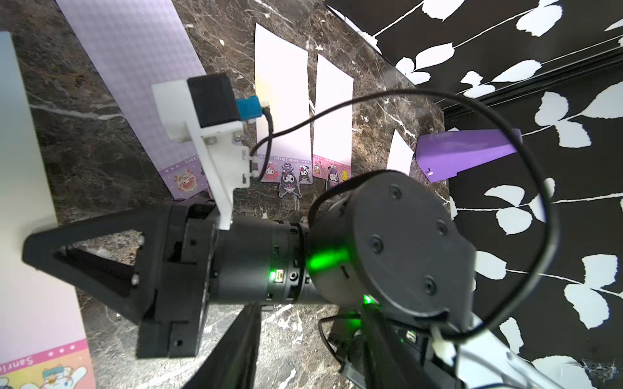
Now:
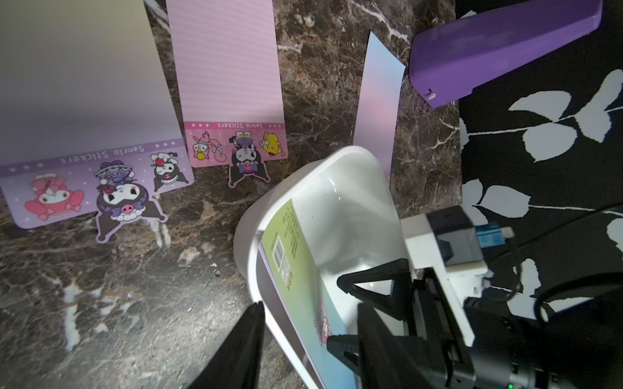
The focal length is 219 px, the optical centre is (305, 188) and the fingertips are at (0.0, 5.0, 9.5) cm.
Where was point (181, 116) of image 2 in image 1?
[312, 151]
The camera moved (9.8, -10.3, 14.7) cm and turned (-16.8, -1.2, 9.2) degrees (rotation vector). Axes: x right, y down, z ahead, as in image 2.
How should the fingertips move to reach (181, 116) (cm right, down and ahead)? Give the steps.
Same point in image 1: (312, 151)
Lens distortion: small
Without the rotation = (312, 151) rotated by (16.8, 1.2, -9.2) degrees = (305, 78)
Parallax in x = 305 - 181 = 124 px
Pixels from centre = 305 - 305 = 0 px
Depth = (focal length × move right - pixels from centre × move ahead) / parallax = (219 × 9.8 - 0 × 14.7) / 124 = (2146.2 - 0) / 124 = 2146.2 / 124 = 17.3 cm
Right of the camera ≈ -9.8 cm
Down from the camera ≈ -5.4 cm
From the fingertips = (right, down, depth) - fingertips = (-9.8, -5.4, 17.3) - (0.0, 5.0, 9.5) = (-9.8, -10.4, 7.8) cm
Between the fingers? no
